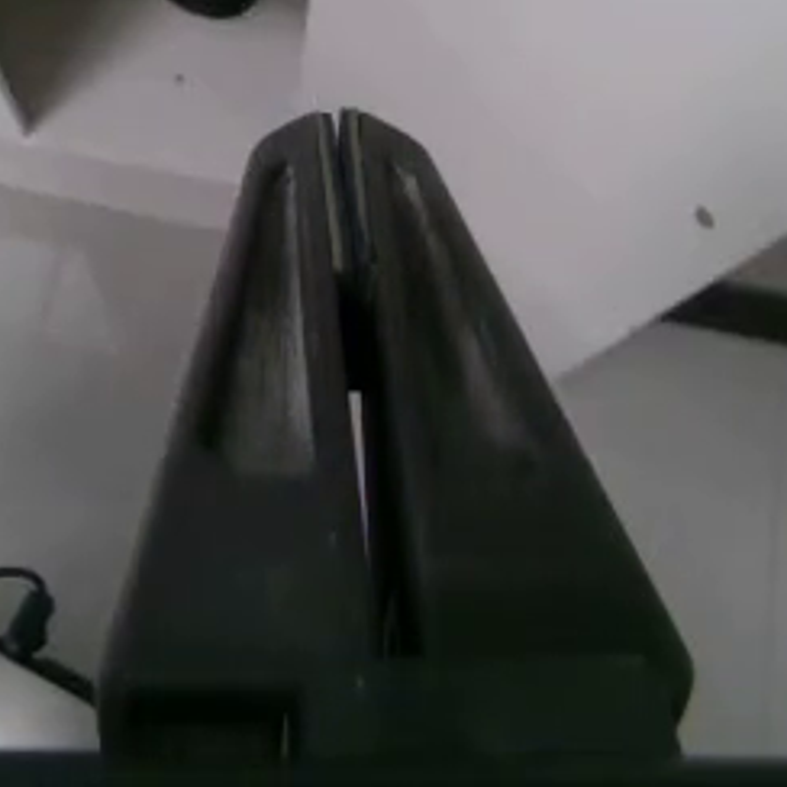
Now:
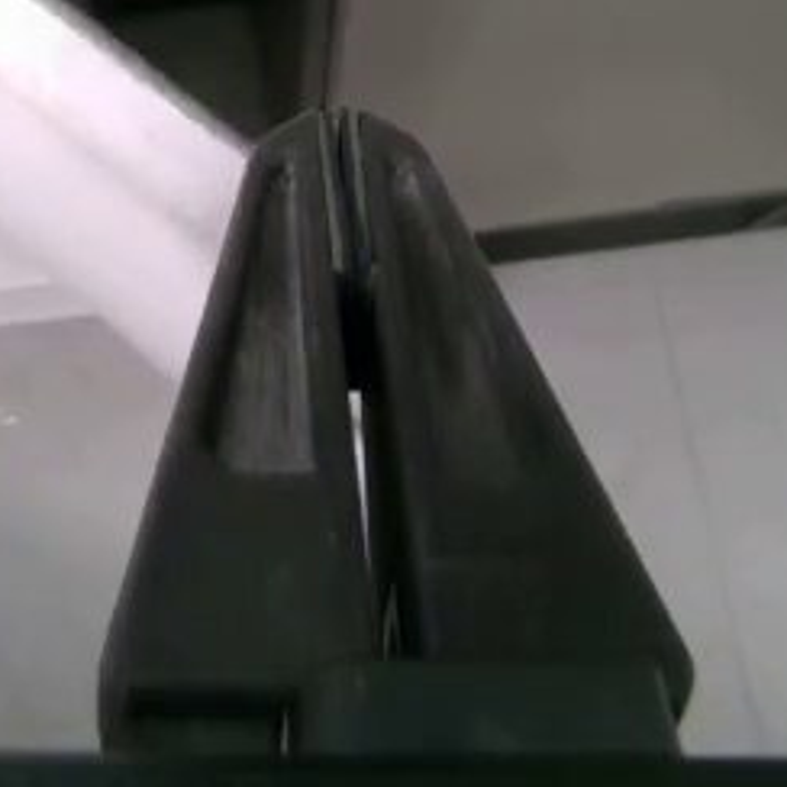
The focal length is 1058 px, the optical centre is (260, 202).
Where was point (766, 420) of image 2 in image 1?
out of view
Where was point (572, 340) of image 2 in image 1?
[696, 403]
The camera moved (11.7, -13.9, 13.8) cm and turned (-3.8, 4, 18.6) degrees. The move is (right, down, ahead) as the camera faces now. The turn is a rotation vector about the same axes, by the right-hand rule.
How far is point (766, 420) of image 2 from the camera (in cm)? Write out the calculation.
Match in image 1: out of view, so can't triangulate
Depth by eye ≈ 99.4 cm
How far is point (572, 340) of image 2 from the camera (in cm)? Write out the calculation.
Match in image 1: (696, 403)
Lens distortion: small
Without the rotation = (696, 403) rotated by (3.8, -4, -18.6) degrees = (639, 195)
Parallax in y = 195 − 340 = -145 px
Pixels from centre = 195 − 202 = -7 px
Depth = (focal length × move down − pixels from centre × move ahead) ÷ parallax = (1058 × (-13.9) − (-7) × 13.8) ÷ (-145) = (-14706.2 − (-96.6)) ÷ (-145) = -14609.6 ÷ (-145) = 100.8 cm
